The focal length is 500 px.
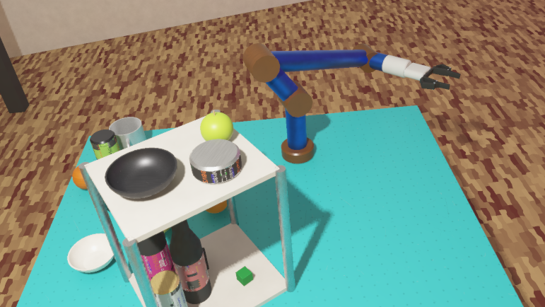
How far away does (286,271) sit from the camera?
98.4cm

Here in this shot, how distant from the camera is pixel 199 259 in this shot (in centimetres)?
94.3

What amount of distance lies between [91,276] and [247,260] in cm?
34.5

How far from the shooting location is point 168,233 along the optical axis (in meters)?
1.178

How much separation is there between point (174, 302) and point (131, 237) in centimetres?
20.8

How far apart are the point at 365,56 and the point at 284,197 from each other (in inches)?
31.38

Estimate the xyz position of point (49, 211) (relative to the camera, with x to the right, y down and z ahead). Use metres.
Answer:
(-1.081, 0.282, 2.411)

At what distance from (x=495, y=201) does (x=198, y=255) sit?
1721 millimetres

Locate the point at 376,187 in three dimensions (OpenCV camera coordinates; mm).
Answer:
(258, 83, 1252)

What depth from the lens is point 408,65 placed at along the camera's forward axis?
149.5cm

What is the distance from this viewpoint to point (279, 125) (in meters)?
1.501

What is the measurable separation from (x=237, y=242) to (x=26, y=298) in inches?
18.20

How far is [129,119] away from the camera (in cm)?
143.6

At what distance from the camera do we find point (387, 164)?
131.8 cm

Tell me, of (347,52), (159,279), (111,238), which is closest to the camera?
(159,279)

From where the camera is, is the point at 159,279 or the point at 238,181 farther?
the point at 159,279

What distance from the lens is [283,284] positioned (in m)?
1.024

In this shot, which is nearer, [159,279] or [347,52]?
[159,279]

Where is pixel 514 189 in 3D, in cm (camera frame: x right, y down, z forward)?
(109.1, 16.1, 229.0)

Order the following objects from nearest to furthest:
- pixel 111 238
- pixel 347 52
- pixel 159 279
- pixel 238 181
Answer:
pixel 238 181, pixel 159 279, pixel 111 238, pixel 347 52

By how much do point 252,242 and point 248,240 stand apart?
0.040 ft

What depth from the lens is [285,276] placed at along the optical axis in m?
0.994
